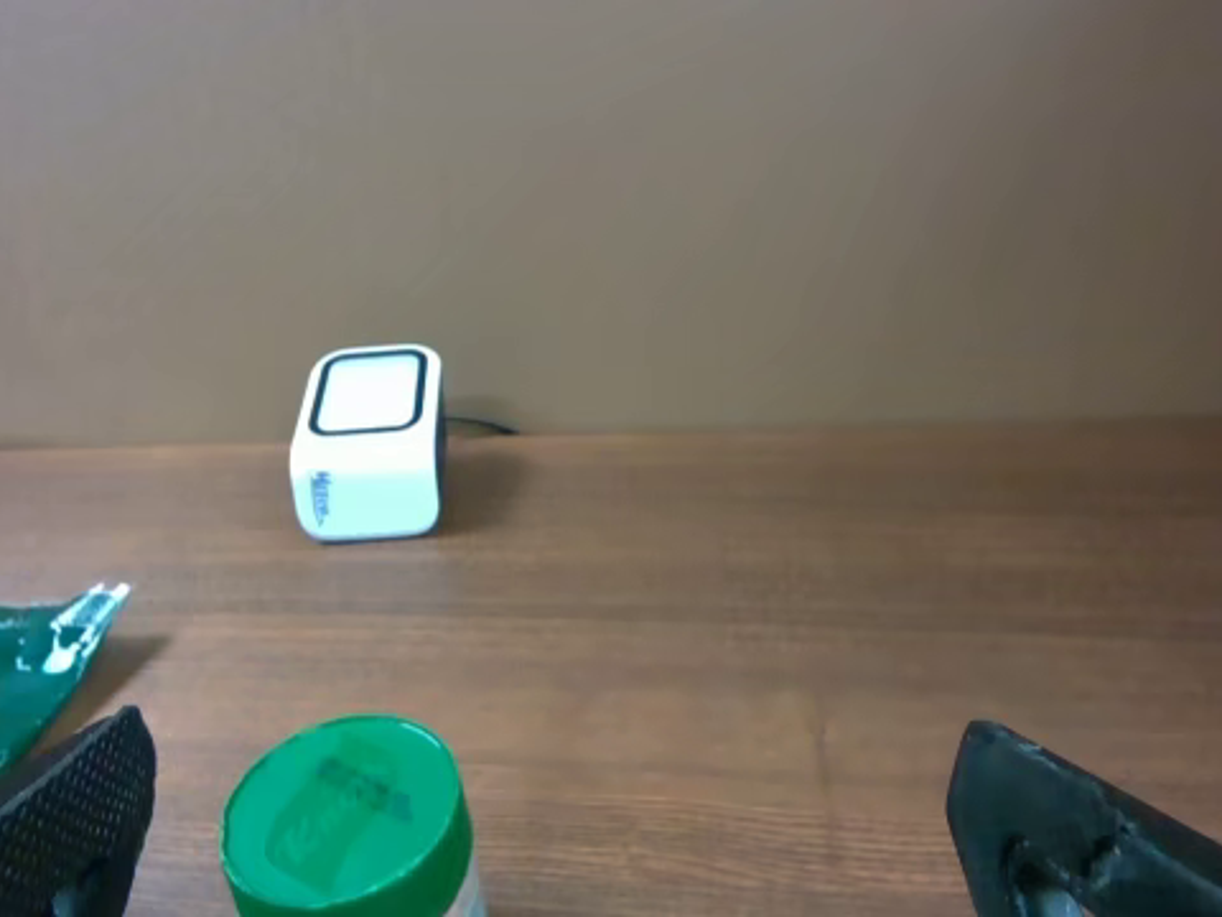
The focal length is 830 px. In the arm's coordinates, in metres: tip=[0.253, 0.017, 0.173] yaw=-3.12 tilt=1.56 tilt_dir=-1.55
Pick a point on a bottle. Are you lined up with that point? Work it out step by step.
Bottle: at (347, 839)
Where the gripper would land if it went straight down: below the picture
Gap right in the picture ~ -0.059 m
Gap up in the picture ~ 0.078 m
Picture right, in the arm's axes = (cos(yaw), sin(yaw)) = (cos(-3.12), sin(-3.12)) = (-1.000, -0.022)
Picture up, in the arm's axes = (-sin(yaw), cos(yaw)) = (0.022, -1.000)
Move = gap right * picture right + gap up * picture up = -0.059 * (-1.000, -0.022) + 0.078 * (0.022, -1.000) = (0.061, -0.077) m
Goal = tip + move = (0.253, 0.017) + (0.061, -0.077) = (0.314, -0.060) m
Distance to move = sqrt(0.061**2 + (-0.077)**2) = 0.098 m
Lined up (within 0.02 m)? 0.098 >= 0.02, so no
